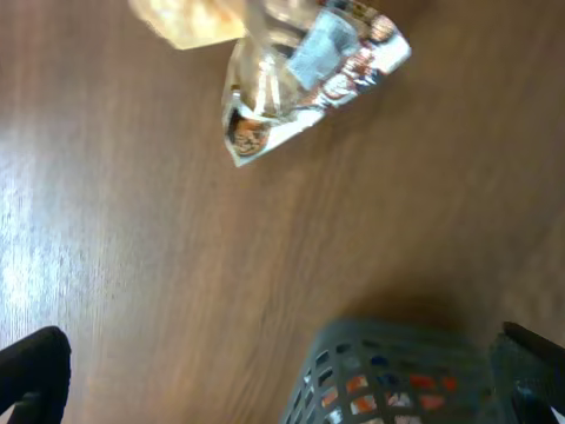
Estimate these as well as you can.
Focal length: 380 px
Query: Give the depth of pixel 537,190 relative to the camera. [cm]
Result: approximately 37.1 centimeters
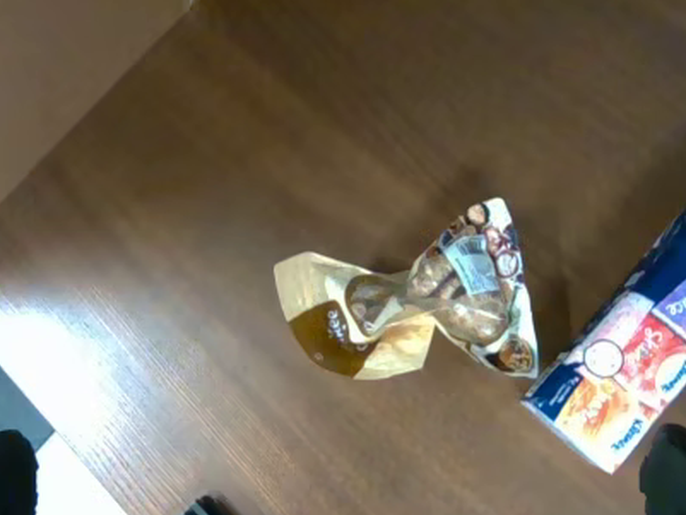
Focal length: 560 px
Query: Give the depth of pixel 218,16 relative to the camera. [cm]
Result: approximately 57.9 centimeters
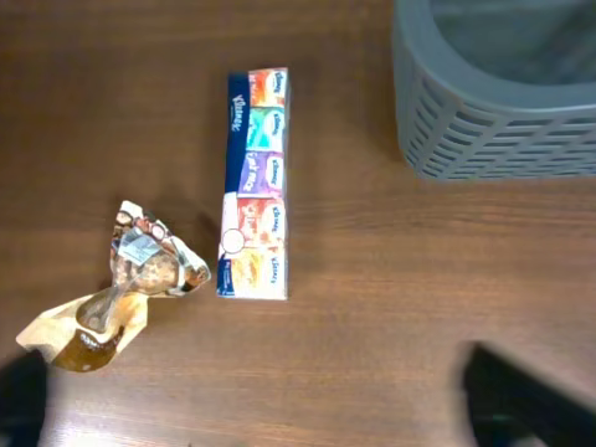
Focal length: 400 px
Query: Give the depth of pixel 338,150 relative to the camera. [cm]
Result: approximately 51.2 centimeters
